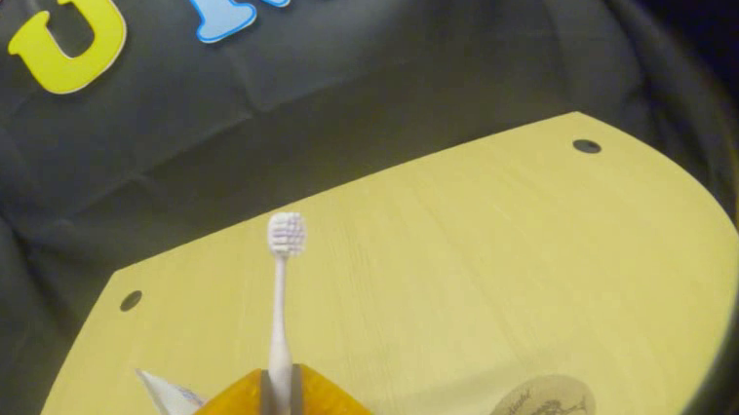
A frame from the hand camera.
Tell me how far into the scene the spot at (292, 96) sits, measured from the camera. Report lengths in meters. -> I'd say 0.510 m.
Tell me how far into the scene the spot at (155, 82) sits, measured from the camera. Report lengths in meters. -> I'd say 0.440 m.
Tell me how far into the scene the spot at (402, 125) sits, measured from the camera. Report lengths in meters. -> I'd say 0.574 m.
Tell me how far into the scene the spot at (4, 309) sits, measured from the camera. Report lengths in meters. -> I'd say 0.451 m.
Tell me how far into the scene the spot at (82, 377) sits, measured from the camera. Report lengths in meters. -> I'd say 0.281 m.
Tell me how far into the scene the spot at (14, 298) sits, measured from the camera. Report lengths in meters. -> I'd say 0.485 m.
